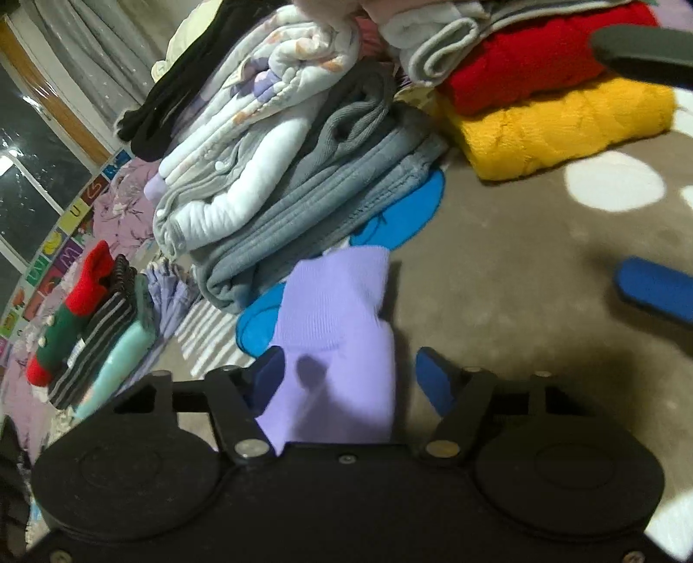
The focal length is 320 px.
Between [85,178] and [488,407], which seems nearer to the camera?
[488,407]

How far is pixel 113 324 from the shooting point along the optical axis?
1.007ft

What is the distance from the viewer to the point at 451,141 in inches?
10.00

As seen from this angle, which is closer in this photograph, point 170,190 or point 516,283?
point 516,283

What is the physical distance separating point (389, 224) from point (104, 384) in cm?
39.5

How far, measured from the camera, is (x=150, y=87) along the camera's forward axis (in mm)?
1246

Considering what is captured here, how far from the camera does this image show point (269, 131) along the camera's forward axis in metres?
0.235

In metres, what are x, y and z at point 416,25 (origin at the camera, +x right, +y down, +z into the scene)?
(0.038, -0.143, 0.137)

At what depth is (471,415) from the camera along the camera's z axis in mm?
74

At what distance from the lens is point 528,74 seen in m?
0.141

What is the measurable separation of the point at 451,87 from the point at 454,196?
0.259ft

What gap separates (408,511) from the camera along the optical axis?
0.045 metres

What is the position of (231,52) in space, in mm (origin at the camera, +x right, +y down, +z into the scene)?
(-91, -178, 194)

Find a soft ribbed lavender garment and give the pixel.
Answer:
(335, 342)

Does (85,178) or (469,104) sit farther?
(85,178)

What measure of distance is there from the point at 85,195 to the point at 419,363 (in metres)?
1.778

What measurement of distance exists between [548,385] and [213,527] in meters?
0.092

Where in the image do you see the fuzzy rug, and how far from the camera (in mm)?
[519, 277], 147 mm

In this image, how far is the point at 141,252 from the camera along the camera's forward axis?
0.976 metres
